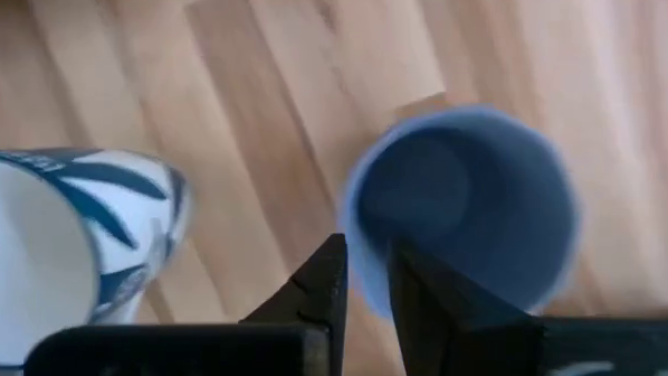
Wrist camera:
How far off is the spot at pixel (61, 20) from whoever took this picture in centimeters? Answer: 22.3cm.
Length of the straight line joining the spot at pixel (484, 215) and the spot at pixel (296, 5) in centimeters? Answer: 16.2cm.
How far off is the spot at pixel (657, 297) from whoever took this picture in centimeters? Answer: 23.2cm.
